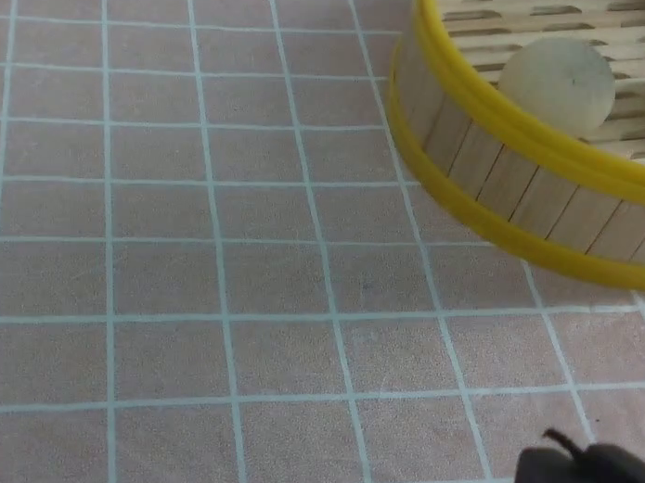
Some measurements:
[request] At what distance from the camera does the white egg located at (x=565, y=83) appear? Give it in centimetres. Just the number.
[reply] 37.4
